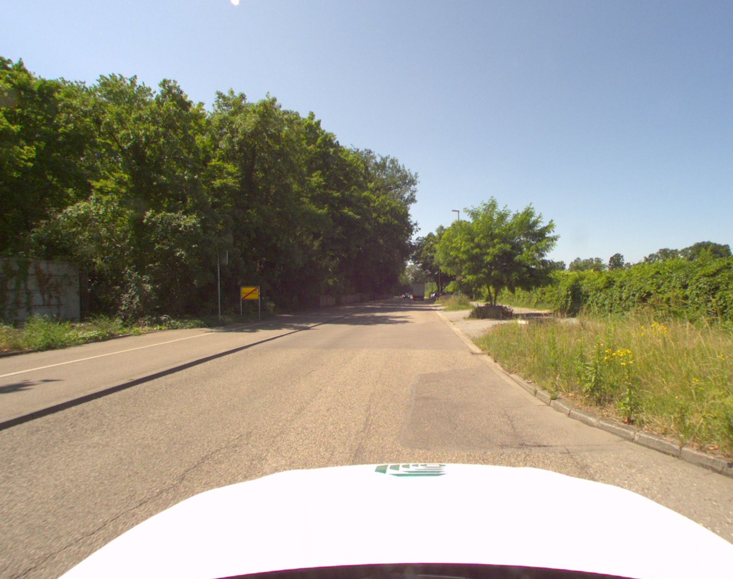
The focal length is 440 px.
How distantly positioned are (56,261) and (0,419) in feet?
49.4

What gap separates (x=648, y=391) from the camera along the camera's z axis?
179 inches

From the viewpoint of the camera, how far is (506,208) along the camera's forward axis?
77.6 ft

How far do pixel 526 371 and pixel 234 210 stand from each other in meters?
21.1

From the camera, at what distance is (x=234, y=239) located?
25006 mm

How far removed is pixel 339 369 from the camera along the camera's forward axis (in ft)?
28.6

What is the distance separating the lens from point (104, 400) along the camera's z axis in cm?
637

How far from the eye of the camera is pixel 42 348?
1148 centimetres

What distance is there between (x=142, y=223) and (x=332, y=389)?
55.3 ft

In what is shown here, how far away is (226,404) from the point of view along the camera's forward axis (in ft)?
19.6

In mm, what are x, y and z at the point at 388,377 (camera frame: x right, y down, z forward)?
(444, 1546, 7692)

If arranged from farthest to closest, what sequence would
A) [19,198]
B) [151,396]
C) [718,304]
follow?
[19,198] → [718,304] → [151,396]

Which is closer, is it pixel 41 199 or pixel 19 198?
pixel 19 198

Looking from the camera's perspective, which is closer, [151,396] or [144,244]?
[151,396]

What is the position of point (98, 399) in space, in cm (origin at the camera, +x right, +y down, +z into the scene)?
(-372, 153, 647)

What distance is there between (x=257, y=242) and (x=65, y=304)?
956 centimetres

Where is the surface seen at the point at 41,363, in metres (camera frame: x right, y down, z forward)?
(-6.39, 1.47, 9.27)

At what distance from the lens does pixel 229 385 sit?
720 centimetres

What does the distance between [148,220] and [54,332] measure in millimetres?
9024

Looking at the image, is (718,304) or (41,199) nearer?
(718,304)

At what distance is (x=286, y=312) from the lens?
31.0 metres

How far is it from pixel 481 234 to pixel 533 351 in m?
16.0

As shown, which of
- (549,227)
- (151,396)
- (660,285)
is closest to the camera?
(151,396)
